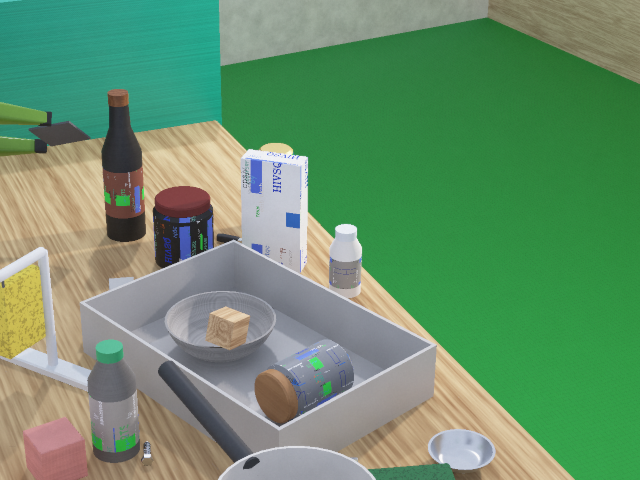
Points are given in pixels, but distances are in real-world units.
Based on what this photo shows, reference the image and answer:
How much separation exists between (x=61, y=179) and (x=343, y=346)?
2.299ft

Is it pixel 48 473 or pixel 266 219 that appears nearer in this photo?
pixel 48 473

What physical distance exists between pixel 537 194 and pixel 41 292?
2.890m

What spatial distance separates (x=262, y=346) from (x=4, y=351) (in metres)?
0.336

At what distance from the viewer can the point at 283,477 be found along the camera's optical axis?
4.470 ft

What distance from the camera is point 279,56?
17.869 feet

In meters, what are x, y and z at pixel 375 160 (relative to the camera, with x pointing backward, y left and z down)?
(-4.489, -0.193, -0.277)

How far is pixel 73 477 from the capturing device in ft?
4.731

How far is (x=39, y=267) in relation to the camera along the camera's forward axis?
156.8 cm

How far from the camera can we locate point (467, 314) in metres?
3.558

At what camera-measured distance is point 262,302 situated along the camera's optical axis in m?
1.710

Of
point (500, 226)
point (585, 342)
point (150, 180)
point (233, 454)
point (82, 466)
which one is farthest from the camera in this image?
point (500, 226)

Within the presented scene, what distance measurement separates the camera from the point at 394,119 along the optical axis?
4.830 meters

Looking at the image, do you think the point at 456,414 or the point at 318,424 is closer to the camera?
the point at 318,424

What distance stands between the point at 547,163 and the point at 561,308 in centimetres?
100.9

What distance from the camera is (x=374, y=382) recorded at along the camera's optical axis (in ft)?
4.937

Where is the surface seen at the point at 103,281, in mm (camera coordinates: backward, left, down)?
(-1853, 312, 60)
